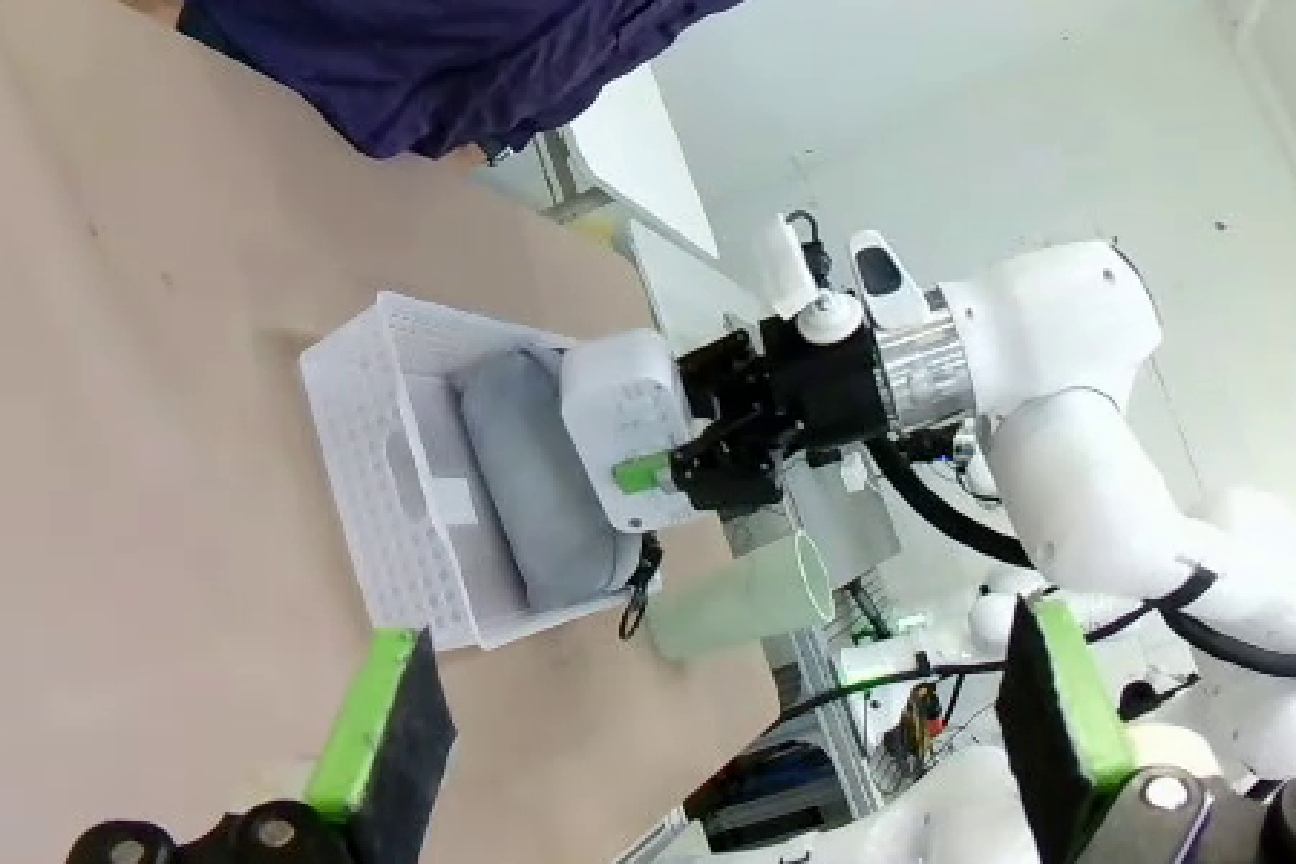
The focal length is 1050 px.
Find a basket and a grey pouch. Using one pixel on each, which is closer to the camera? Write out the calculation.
Basket: at (430, 551), depth ≈ 55.6 cm
Grey pouch: at (571, 557), depth ≈ 69.3 cm
Compare the depths: 55.6 < 69.3
Closer: basket
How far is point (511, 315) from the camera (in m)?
0.93
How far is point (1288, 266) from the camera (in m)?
2.97
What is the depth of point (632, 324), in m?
1.22
